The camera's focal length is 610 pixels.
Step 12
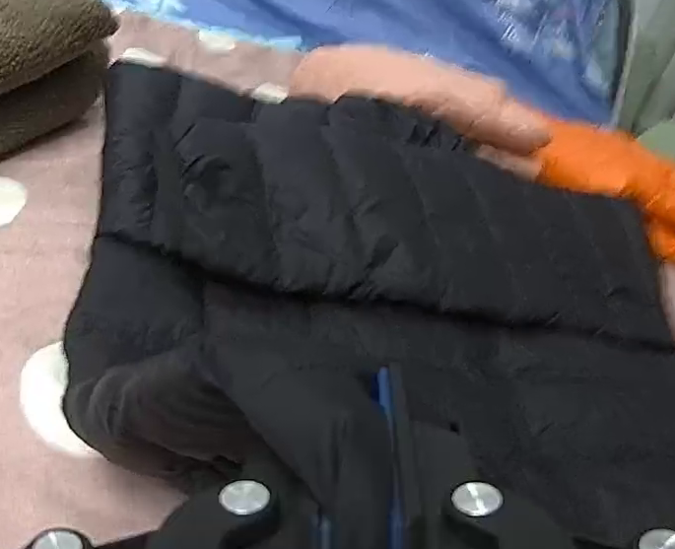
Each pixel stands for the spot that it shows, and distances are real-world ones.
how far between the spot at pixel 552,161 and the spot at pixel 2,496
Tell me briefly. 689 millimetres or so.
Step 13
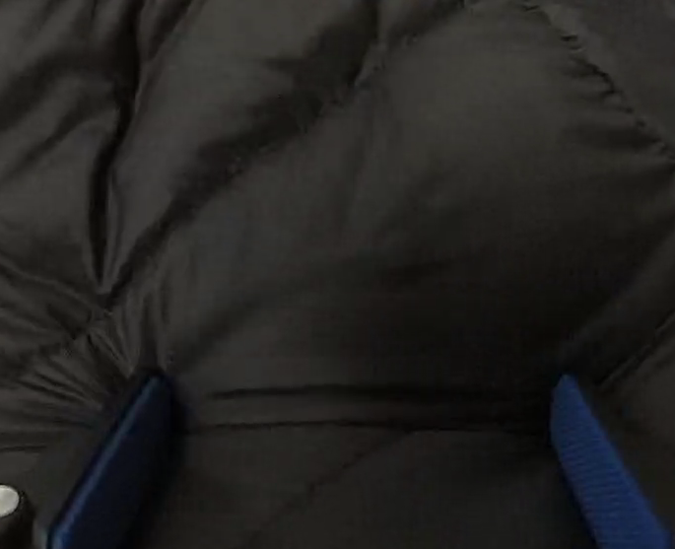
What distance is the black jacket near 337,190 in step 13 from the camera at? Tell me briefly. Looks like 113 millimetres.
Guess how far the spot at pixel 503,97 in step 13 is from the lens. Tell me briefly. Looks like 114 millimetres.
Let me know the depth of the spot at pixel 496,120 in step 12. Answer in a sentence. The camera is 624 millimetres from the spot at pixel 496,120 in step 12.
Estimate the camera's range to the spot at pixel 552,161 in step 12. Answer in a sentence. The camera is 711 millimetres from the spot at pixel 552,161 in step 12.
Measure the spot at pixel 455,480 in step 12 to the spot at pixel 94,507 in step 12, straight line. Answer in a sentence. I'd say 176 millimetres.
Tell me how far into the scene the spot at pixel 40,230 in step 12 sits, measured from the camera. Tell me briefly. Roughly 339 millimetres from the viewpoint.
